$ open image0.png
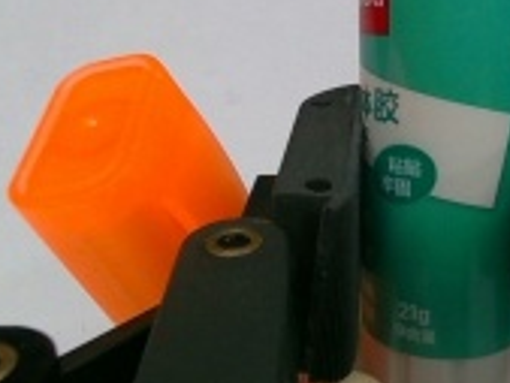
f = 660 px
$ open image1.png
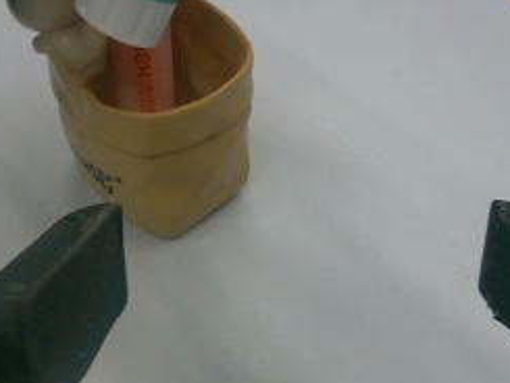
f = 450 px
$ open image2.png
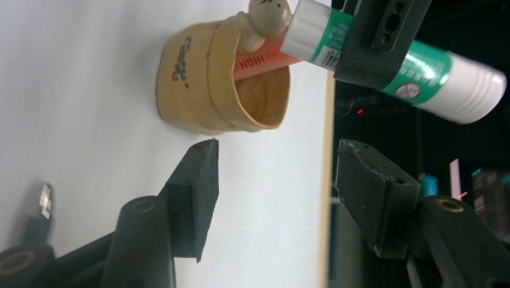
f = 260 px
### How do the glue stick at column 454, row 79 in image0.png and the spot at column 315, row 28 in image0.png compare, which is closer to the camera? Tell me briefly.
the glue stick at column 454, row 79 in image0.png

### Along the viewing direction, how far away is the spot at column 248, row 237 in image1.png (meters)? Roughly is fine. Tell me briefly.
About 0.20 metres from the camera.

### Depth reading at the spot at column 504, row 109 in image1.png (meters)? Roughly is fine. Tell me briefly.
Roughly 0.27 metres from the viewpoint.

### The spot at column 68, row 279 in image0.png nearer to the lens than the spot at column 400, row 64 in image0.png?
no

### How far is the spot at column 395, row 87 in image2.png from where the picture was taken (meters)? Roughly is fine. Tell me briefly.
0.12 metres from the camera.

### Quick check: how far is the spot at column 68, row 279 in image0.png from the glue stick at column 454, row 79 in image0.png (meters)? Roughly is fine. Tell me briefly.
Around 0.16 metres.

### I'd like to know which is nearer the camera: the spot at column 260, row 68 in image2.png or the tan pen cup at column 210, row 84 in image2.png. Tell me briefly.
the tan pen cup at column 210, row 84 in image2.png

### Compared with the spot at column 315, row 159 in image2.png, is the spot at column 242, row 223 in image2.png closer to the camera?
yes

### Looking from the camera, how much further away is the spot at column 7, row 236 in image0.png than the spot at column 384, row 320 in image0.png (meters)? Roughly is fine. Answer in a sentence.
The gap is 0.13 metres.

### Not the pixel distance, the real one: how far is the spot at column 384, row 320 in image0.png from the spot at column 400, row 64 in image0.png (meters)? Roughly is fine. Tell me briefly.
About 0.04 metres apart.

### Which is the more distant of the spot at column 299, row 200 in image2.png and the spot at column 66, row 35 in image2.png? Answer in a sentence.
The spot at column 299, row 200 in image2.png is the more distant one.

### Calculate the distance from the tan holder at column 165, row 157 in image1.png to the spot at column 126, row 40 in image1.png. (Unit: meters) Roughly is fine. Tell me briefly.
Roughly 0.04 metres in a straight line.

